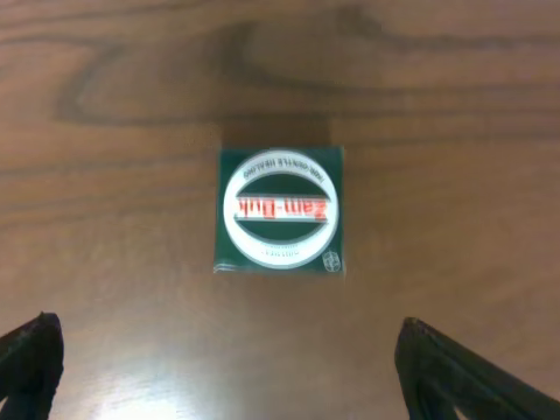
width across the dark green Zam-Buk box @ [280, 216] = 0.06 m
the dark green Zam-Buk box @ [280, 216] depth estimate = 0.19 m
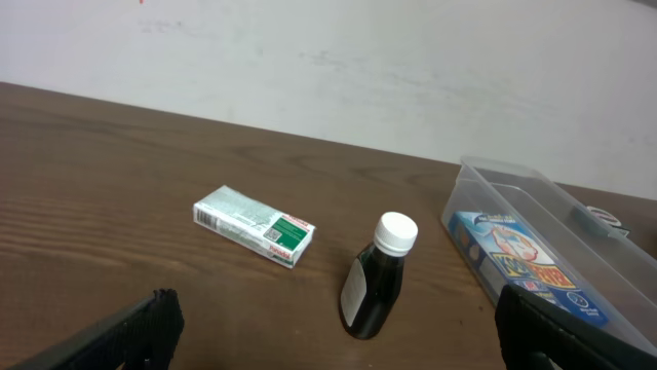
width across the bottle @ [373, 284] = 0.04 m
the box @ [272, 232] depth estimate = 0.33 m
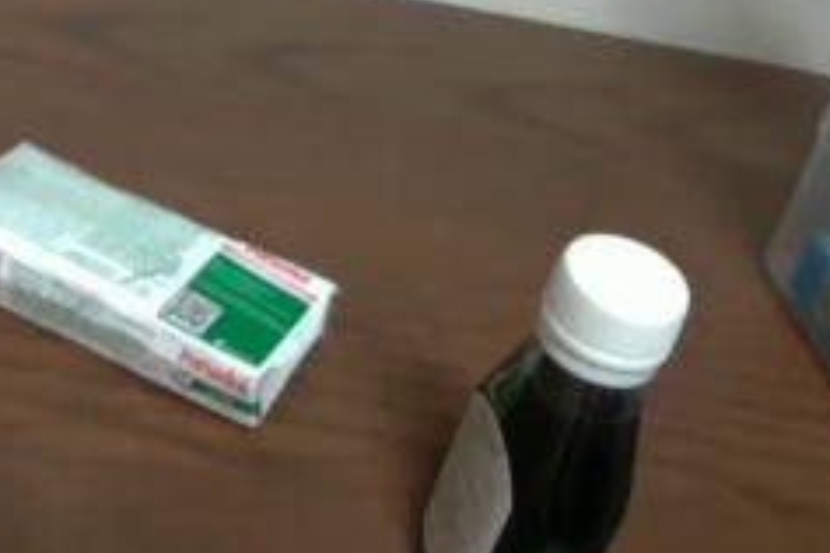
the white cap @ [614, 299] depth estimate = 0.24 m
